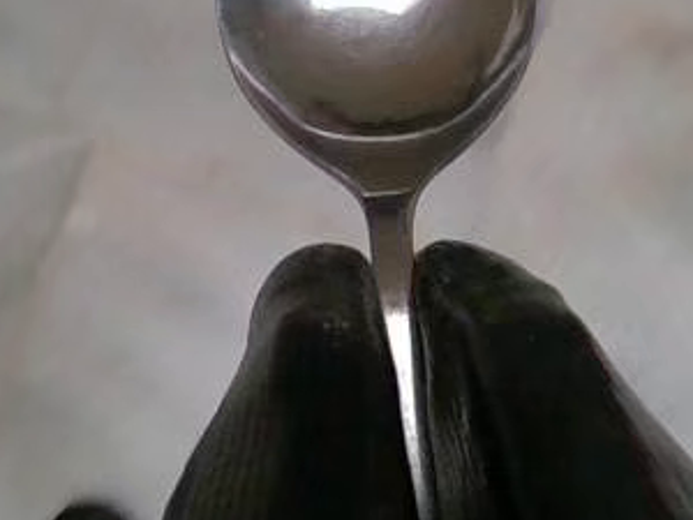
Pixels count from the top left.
Query: quick check: pixel [435, 463] or pixel [652, 354] closer to cam?
Result: pixel [435, 463]
Query: How far into the scene is pixel [121, 306], counting from the camera (meters)? Roughly is fine. Number only.
Result: 0.64
Query: Guess how far pixel [336, 102] is from the lens. I need it in meters. Roughly is fine. Number only.
Result: 0.11
Query: What's the camera depth reading for pixel [35, 366] (meters)? Roughly is fine. Number only.
Result: 0.63
Query: Guess how far pixel [299, 3] is from the lens. I need it in meters. Roughly is fine. Number only.
Result: 0.11
Query: Pixel [511, 19] to pixel [435, 463], how far (meters)? Roughly is fine. Number only.
Result: 0.06
Query: distance from pixel [299, 3] to pixel [35, 366] (meters)? Roughly is fine. Number only.
Result: 0.57
